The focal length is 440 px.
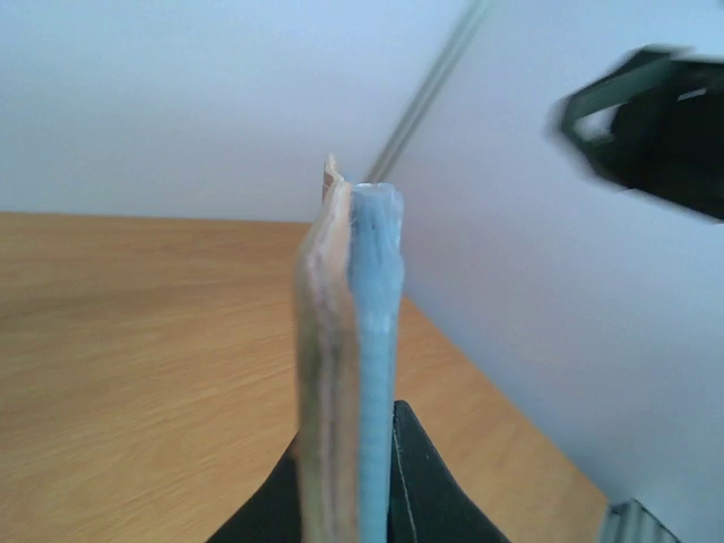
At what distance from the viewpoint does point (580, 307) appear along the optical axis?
728mm

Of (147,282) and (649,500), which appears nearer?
(147,282)

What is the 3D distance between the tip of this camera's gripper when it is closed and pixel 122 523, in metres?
0.327

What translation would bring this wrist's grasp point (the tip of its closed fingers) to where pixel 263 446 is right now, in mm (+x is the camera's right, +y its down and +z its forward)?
(-95, 143, 343)

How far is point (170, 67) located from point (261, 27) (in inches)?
5.12

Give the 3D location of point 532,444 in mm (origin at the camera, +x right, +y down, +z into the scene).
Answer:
(271, 275, 687)

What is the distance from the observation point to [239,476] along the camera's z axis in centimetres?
39.9

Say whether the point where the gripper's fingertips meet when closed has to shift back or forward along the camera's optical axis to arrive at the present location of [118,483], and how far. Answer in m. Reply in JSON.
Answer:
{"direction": "forward", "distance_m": 0.248}

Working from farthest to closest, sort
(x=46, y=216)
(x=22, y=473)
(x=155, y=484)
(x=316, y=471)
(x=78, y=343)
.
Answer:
(x=46, y=216) > (x=78, y=343) > (x=155, y=484) > (x=22, y=473) > (x=316, y=471)

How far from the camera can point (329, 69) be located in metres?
0.690

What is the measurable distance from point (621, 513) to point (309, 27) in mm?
863

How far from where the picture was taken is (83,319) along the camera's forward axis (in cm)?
44.7

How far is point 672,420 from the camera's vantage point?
66.6 centimetres

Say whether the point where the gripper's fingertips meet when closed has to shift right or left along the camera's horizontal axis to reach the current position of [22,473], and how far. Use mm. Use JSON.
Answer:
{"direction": "left", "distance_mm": 244}

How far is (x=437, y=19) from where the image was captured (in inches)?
30.21

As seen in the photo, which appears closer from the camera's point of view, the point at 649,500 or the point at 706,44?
the point at 706,44

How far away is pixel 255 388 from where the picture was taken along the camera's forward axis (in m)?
0.492

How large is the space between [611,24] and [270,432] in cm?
76.3

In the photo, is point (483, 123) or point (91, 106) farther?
point (483, 123)

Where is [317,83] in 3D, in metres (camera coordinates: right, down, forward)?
(-0.064, -0.289, 0.690)

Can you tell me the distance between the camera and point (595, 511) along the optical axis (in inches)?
24.76

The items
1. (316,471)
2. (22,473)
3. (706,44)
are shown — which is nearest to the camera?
(316,471)

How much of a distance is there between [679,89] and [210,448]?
1.421ft

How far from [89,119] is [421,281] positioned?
617 mm

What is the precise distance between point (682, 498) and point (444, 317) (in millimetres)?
459

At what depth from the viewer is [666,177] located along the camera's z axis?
0.216m

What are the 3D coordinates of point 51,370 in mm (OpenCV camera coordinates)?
(-272, 91, 388)
